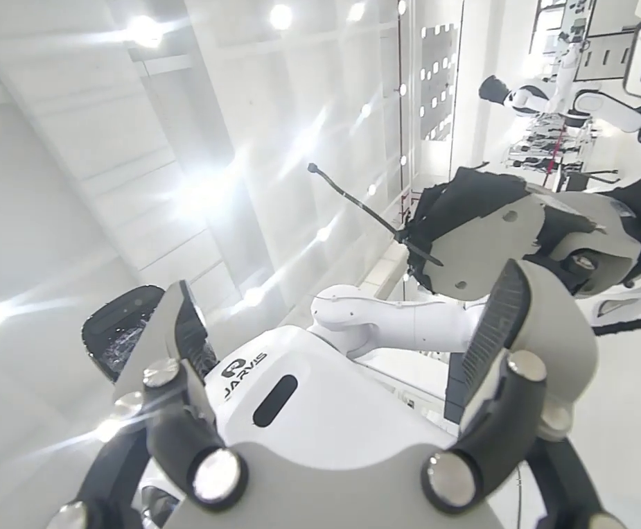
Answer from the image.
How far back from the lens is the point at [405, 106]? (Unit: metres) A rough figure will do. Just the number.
6.73
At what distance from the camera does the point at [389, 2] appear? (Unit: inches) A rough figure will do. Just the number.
220
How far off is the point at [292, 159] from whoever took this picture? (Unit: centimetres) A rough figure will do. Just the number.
455
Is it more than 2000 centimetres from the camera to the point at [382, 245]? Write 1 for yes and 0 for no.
0
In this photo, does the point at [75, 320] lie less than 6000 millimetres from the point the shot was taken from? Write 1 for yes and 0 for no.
1
